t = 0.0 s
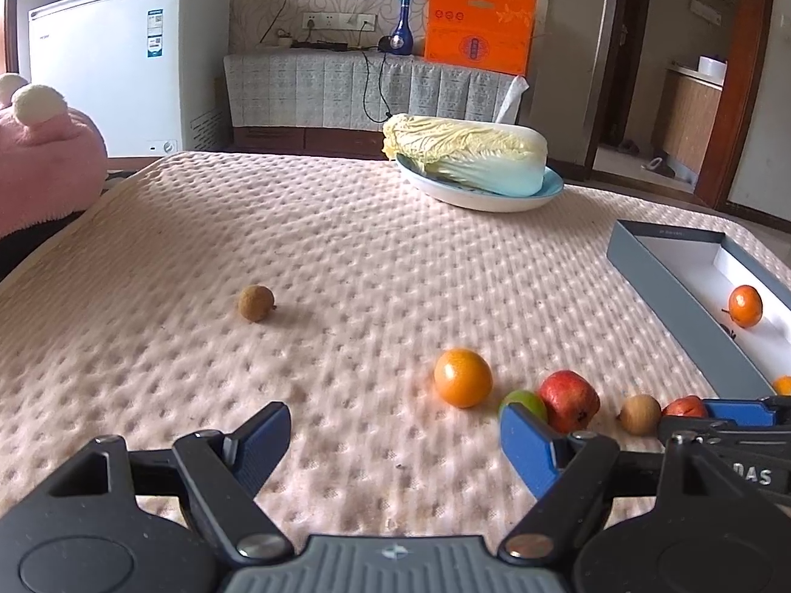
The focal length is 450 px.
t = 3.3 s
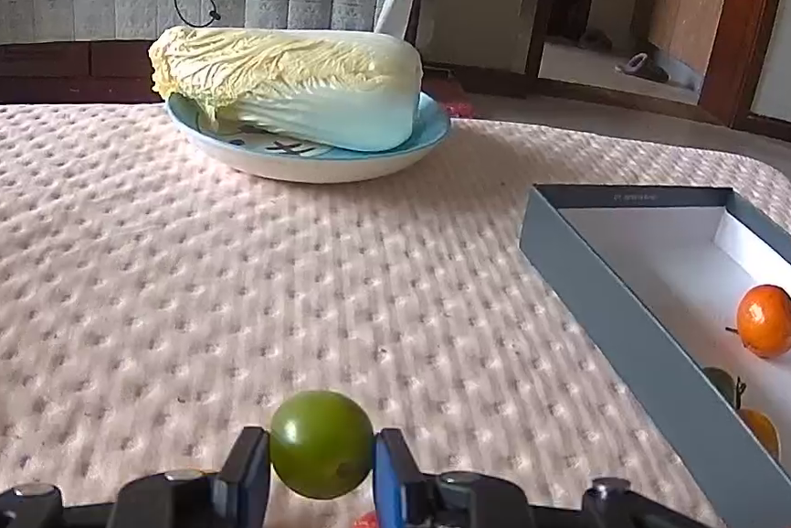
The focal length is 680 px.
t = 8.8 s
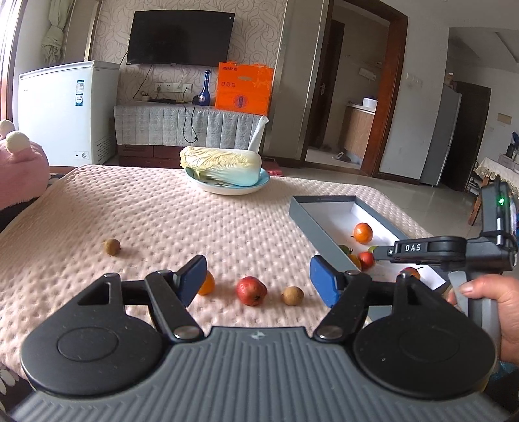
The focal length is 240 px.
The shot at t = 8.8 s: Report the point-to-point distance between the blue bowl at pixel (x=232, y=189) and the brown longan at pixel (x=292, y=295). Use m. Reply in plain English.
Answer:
roughly 0.285 metres
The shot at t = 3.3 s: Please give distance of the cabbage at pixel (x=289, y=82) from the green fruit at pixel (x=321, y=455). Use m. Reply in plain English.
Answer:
It comes to 0.346 metres.
